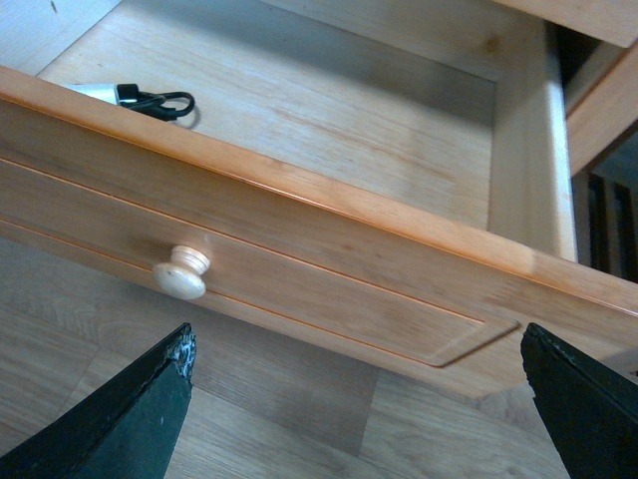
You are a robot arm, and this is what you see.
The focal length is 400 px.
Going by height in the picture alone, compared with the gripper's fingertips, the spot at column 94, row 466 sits lower.
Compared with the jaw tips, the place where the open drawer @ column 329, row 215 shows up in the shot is higher.
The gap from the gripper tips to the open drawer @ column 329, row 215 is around 4.7 centimeters.
